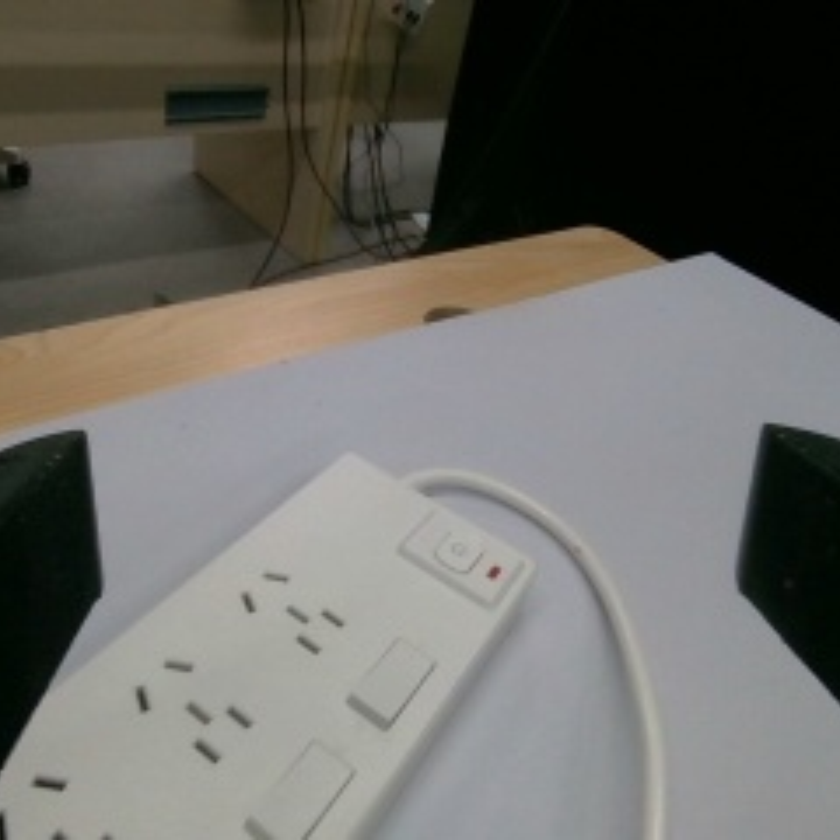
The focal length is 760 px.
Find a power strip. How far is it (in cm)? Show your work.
Pixel: (274, 673)
Opposite edges: (139, 620), (383, 797)
Size in pixels = sqrt((383 - 139)^2 + (797 - 620)^2) = 301 px
Physical size ≈ 8.5 cm
Distance = focal length * physical size / size in pixels = 760 * 8.5 / 301 = 21.5 cm
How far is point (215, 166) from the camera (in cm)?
201.0
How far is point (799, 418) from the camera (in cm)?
42.1
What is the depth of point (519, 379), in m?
0.406
